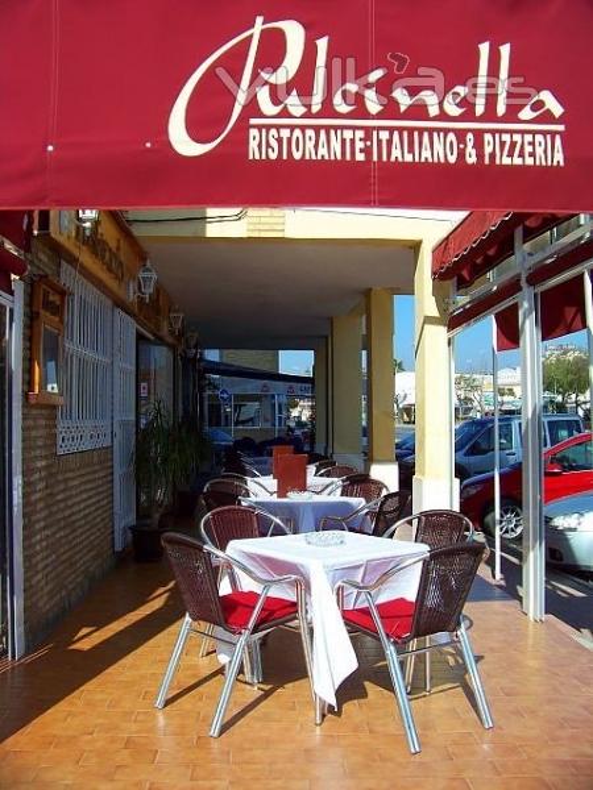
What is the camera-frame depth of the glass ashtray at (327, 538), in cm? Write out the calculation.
Edges: (304, 540), (345, 537)
Physical size across the view ≈ 22.7 cm
Apparent size = √((345 − 304)² + (540 − 537)²) = 41 px
Focal length ≈ 800 px
Distance = focal length × physical size ÷ apparent size = 800 × 22.7 ÷ 41 = 442.9 cm
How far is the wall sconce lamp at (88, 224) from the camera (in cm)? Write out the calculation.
Edges: (88, 208), (88, 235)
Physical size across the view ≈ 18.7 cm
Apparent size = 235 − 208 = 27 px
Distance = focal length × physical size ÷ apparent size = 800 × 18.7 ÷ 27 = 554.1 cm
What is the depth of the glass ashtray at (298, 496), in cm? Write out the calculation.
Edges: (286, 495), (313, 495)
Physical size across the view ≈ 23.2 cm
Apparent size = 313 − 286 = 27 px
Distance = focal length × physical size ÷ apparent size = 800 × 23.2 ÷ 27 = 687.4 cm
